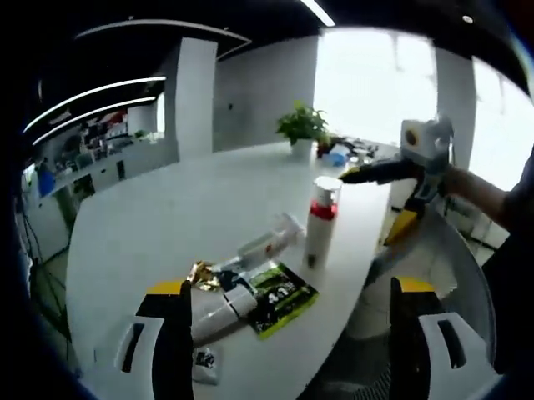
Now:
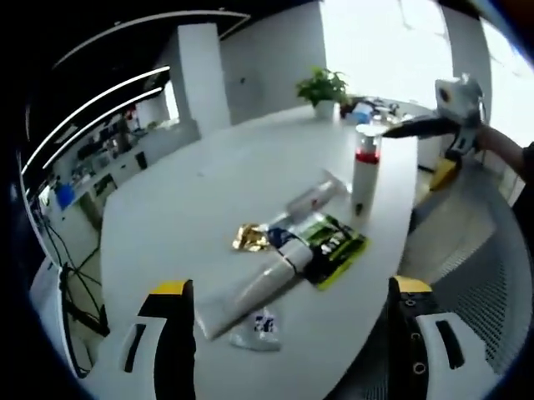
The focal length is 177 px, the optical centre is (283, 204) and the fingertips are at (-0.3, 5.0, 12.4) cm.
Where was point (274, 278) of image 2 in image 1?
[216, 320]
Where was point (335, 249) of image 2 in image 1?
[282, 299]
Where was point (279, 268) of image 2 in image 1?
[223, 312]
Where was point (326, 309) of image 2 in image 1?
[265, 356]
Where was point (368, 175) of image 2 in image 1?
[322, 227]
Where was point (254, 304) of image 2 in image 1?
[197, 340]
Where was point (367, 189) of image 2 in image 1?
[321, 241]
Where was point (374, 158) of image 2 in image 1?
[330, 212]
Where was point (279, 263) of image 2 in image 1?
[223, 308]
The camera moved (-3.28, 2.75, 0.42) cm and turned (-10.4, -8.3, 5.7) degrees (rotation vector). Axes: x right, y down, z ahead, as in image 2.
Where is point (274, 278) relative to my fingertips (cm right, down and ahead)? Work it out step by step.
In image 1: (216, 320)
Lens distortion: too large to triangulate
Estimated depth ≈ 21.1 cm
Right of the camera ≈ -1.2 cm
Down from the camera ≈ 9.3 cm
From the fingertips = (right, down, depth) - fingertips = (-1.2, 9.3, 21.1) - (-0.3, 5.0, 12.4) = (-0.9, 4.3, 8.7) cm
Would the fingertips close on that exact spot? no
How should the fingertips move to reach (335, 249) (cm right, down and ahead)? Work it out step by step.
In image 1: (282, 299)
Lens distortion: too large to triangulate
Estimated depth ≈ 26.0 cm
Right of the camera ≈ 7.9 cm
Down from the camera ≈ 6.9 cm
From the fingertips = (right, down, depth) - fingertips = (7.9, 6.9, 26.0) - (-0.3, 5.0, 12.4) = (8.2, 1.9, 13.6) cm
Would the fingertips close on that exact spot? no
